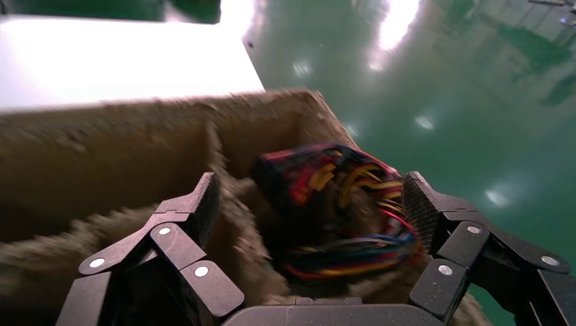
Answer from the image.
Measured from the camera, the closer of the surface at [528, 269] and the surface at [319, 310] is the surface at [319, 310].
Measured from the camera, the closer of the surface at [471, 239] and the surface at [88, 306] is the surface at [88, 306].
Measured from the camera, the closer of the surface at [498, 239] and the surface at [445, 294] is the surface at [445, 294].
